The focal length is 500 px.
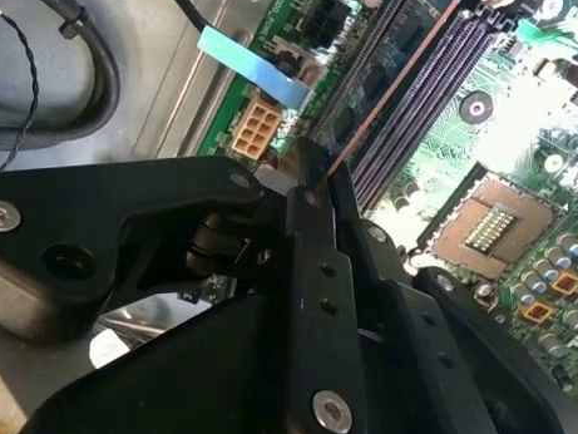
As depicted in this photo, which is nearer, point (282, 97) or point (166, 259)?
point (166, 259)

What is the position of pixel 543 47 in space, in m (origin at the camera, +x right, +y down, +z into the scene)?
(0.086, -0.057, 0.162)

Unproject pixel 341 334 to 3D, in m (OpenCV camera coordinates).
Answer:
(0.008, 0.018, 0.078)

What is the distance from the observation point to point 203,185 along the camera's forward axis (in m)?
0.103

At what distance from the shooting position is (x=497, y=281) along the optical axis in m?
0.214

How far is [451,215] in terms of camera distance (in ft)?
0.640

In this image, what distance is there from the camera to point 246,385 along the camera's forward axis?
7.2cm

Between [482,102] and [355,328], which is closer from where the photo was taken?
[355,328]

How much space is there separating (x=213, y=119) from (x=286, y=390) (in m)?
0.125

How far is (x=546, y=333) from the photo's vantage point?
23.5 centimetres

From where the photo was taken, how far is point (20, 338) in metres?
0.069

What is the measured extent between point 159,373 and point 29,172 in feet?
0.133

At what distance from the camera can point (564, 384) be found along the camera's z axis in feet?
0.816

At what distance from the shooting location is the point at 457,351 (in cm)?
8.5

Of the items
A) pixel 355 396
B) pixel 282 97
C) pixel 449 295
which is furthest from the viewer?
pixel 282 97

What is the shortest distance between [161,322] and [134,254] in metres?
0.152

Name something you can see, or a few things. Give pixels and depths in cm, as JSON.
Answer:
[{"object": "ram", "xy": [394, 83], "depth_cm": 15.9}]

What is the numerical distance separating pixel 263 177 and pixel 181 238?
0.099ft
